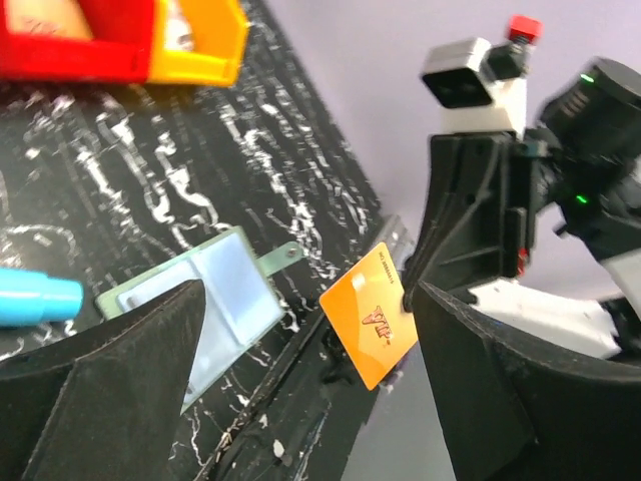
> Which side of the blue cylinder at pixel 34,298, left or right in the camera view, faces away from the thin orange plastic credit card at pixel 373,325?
left
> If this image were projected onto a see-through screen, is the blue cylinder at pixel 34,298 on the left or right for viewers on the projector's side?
left
